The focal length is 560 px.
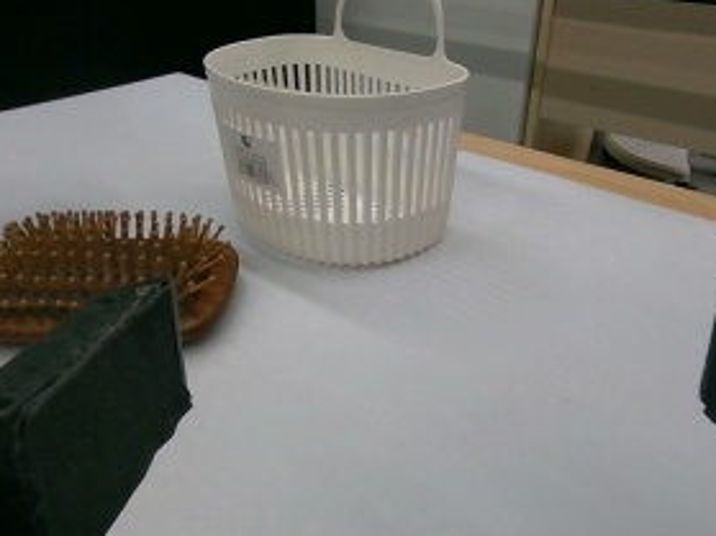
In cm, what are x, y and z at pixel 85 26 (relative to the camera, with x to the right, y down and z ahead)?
(-65.5, -58.4, 137.9)

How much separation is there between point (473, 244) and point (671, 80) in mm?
1188

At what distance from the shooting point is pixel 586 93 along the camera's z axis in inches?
54.28

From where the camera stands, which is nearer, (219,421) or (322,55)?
(219,421)

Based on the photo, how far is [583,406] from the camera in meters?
0.226

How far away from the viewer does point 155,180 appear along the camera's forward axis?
42.6 cm

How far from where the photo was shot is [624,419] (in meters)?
0.219

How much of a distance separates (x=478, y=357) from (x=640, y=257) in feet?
0.470

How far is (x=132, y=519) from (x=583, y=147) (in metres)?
1.940

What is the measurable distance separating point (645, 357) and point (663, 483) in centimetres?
7.1

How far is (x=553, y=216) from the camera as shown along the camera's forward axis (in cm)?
37.0

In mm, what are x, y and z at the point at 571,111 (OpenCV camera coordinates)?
(563, -414, 1430)

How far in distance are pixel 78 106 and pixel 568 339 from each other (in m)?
0.540

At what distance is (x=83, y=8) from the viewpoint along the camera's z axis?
1358 millimetres

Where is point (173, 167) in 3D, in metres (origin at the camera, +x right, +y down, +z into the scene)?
(-0.143, -0.078, 0.444)

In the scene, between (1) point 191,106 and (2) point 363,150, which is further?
(1) point 191,106

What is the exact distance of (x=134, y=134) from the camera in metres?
0.513

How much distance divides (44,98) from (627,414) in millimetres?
1519

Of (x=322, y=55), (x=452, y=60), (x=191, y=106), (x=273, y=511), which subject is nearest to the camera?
(x=273, y=511)

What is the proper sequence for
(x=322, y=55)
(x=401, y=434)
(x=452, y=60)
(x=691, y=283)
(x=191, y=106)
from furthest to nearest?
(x=452, y=60) → (x=191, y=106) → (x=322, y=55) → (x=691, y=283) → (x=401, y=434)

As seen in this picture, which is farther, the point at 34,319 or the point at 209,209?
the point at 209,209

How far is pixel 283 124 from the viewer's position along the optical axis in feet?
0.904

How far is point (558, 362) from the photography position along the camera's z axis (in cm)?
24.8
